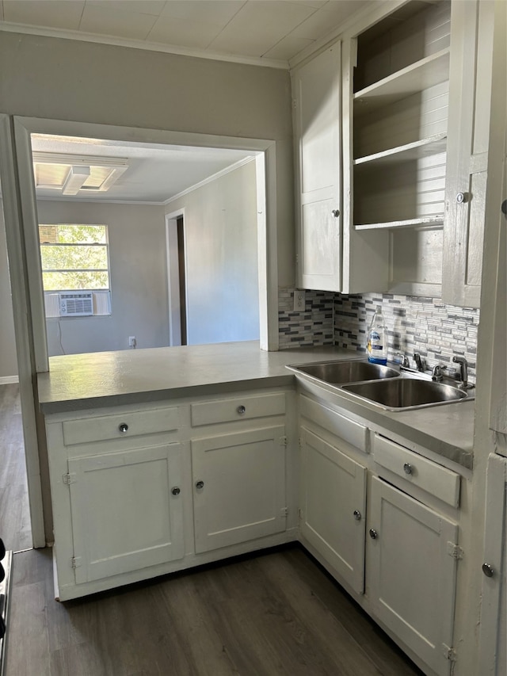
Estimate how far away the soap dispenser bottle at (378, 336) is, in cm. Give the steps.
Endpoints: (377, 306), (379, 364)
True span ≈ 28.2 cm
Span in pixels = sqrt((379 - 377)^2 + (364 - 306)^2) = 58 px
Focal length ≈ 510 px
Depth = focal length * true span / span in pixels = 510 * 28.2 / 58 = 248.0 cm
